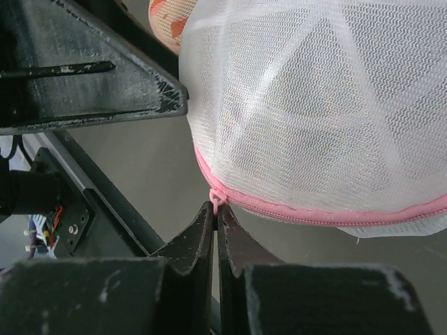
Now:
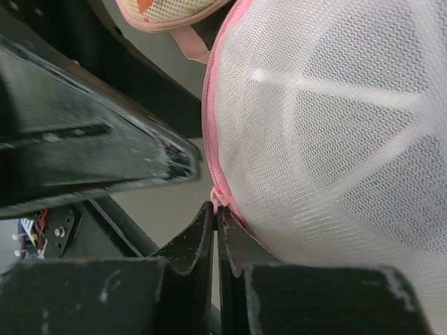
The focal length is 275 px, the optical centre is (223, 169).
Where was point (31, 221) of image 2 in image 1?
[43, 218]
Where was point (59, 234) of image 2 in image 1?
[72, 231]
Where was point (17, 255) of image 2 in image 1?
[27, 250]
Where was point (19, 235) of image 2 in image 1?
[30, 231]
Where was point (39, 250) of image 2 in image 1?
[49, 247]
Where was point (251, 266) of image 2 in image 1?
on the gripper
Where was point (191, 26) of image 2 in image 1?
hidden
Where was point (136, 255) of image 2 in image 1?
[145, 255]
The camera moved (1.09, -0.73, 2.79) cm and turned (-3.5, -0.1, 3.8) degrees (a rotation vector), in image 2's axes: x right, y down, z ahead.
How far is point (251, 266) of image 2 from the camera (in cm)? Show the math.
In image 1: it moves with the camera, so can't triangulate
Depth by eye ≈ 3.3 cm
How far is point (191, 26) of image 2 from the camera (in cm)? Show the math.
In image 1: hidden, so can't triangulate
Depth by eye ≈ 22.0 cm
